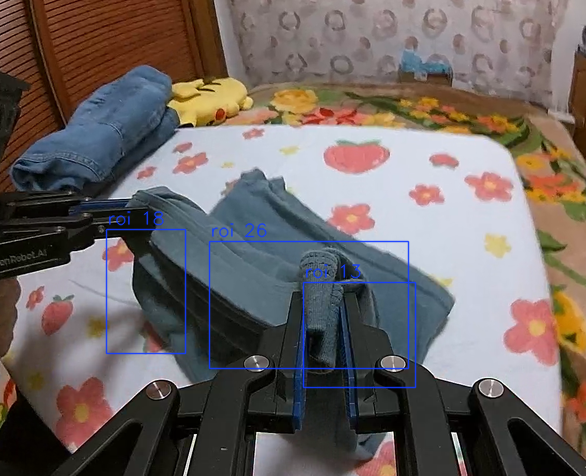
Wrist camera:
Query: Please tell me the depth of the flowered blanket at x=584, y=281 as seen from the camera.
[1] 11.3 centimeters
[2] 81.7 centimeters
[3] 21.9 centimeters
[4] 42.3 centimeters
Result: 4
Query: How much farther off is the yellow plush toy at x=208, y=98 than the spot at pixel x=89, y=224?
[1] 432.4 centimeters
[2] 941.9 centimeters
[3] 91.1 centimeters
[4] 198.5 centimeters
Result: 3
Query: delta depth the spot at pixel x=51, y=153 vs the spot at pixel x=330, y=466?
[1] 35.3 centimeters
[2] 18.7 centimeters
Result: 2
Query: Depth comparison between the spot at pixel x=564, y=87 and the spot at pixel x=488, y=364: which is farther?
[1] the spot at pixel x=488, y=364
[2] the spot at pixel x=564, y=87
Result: 2
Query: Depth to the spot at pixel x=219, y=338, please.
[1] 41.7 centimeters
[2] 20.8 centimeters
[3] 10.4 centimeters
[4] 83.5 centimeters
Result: 2
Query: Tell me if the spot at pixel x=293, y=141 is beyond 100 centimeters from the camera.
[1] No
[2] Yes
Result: 1
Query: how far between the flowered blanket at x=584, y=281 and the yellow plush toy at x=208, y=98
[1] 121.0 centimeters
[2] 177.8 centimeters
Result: 1
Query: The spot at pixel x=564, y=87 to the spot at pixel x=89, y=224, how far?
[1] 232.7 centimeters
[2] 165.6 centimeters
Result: 1
